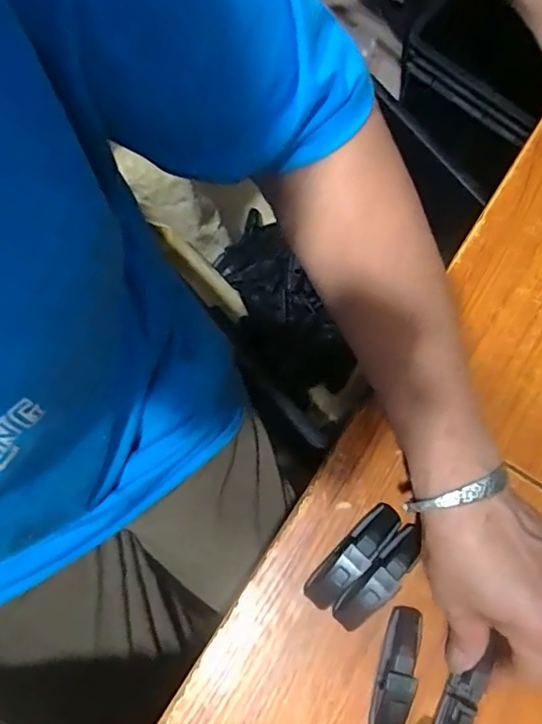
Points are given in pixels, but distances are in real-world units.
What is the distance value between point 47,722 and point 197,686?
0.205m

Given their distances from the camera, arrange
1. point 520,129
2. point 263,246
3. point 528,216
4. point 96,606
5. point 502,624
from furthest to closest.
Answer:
point 263,246, point 520,129, point 96,606, point 528,216, point 502,624

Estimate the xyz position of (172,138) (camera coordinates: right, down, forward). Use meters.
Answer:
(-0.046, -0.106, 0.279)

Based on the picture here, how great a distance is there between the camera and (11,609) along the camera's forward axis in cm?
42.7

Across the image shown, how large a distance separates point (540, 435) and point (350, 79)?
0.251m

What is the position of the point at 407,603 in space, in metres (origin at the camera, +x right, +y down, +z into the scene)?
(0.087, 0.155, 0.316)

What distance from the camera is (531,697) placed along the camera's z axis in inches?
11.85

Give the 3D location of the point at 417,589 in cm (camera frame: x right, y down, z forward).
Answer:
(9.4, 14.6, 31.7)

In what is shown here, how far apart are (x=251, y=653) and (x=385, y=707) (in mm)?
86

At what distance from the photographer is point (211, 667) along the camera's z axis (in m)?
0.312

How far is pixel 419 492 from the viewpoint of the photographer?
27.4 centimetres

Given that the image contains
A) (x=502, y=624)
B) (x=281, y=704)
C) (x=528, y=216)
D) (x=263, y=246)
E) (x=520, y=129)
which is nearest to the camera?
(x=502, y=624)

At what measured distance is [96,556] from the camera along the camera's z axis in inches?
18.55

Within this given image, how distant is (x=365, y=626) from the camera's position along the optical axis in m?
0.314

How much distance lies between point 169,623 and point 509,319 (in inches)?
15.48

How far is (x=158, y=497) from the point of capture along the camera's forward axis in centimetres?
43.1

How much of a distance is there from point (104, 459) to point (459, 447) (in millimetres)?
249

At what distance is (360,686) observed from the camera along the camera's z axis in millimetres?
304

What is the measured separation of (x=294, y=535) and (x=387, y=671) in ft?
0.320

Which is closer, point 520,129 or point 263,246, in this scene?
point 520,129

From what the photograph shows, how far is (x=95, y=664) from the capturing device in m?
0.429

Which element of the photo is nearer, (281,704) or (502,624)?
(502,624)

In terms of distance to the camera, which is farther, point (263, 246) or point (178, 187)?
point (263, 246)
